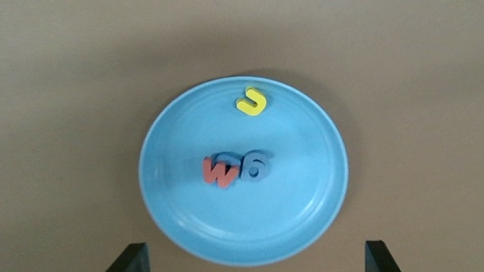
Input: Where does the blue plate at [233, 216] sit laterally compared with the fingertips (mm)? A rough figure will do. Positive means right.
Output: -38
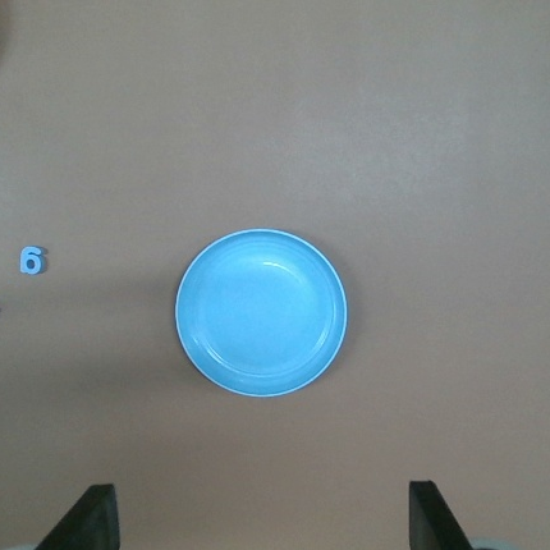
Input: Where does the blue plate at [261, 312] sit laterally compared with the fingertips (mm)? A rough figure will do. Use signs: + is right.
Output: -27
